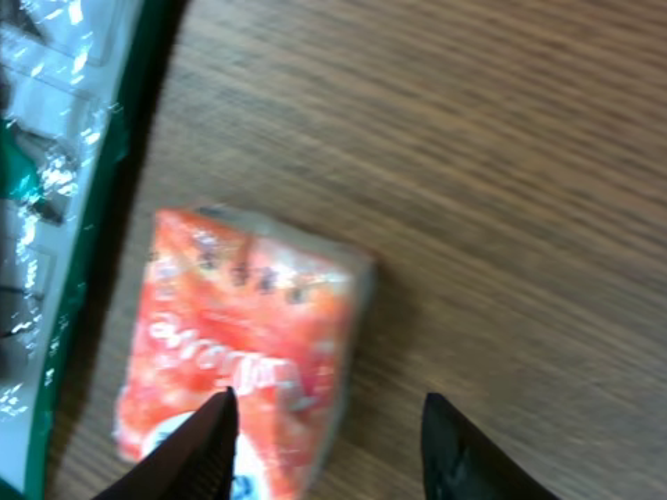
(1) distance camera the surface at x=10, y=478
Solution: 15.8 centimetres
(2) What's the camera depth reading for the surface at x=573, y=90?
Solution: 10.5 centimetres
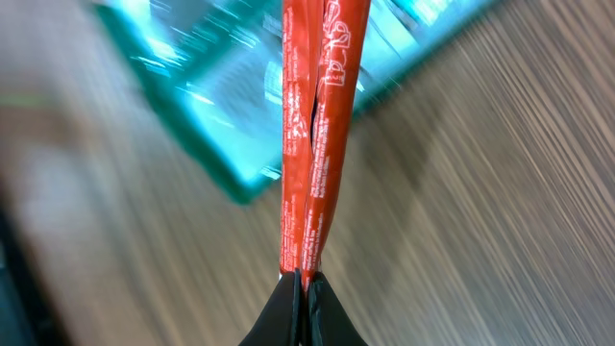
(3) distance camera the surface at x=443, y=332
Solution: 14.3 centimetres
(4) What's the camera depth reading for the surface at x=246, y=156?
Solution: 16.1 centimetres
